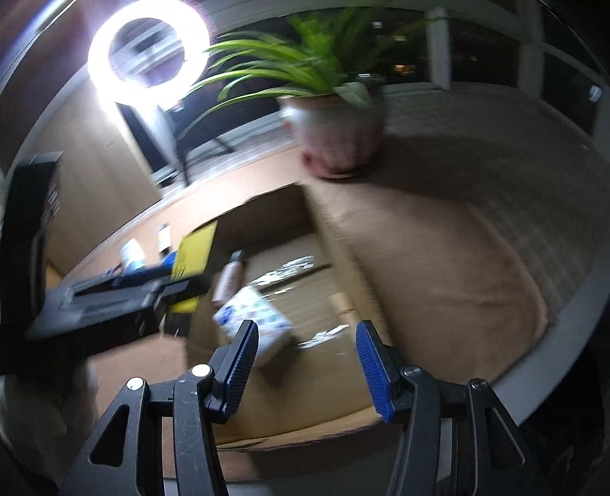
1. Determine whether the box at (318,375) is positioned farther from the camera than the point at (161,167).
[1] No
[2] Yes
[1] No
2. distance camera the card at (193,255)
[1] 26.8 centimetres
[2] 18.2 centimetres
[2] 18.2 centimetres
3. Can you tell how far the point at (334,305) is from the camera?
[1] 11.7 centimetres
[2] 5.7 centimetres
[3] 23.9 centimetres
[3] 23.9 centimetres
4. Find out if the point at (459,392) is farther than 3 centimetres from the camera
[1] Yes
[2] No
[1] Yes
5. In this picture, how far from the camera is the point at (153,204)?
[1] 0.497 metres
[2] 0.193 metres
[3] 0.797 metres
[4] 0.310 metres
[1] 0.497 metres
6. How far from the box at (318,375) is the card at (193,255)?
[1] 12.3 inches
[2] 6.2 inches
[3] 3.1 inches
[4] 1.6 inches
[2] 6.2 inches
